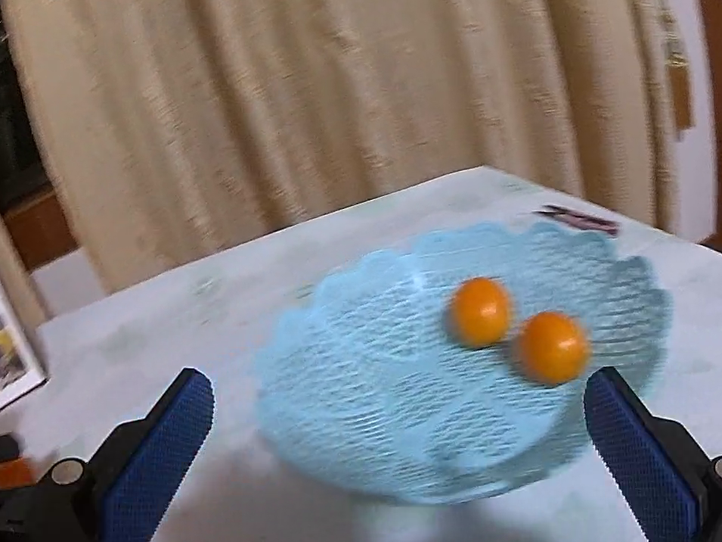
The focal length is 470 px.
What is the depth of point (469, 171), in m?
0.604
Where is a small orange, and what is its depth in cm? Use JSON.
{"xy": [481, 309], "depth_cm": 26.9}
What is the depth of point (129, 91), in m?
0.588
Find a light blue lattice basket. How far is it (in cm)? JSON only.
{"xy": [371, 401], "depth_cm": 26.4}
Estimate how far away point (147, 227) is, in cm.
70.1
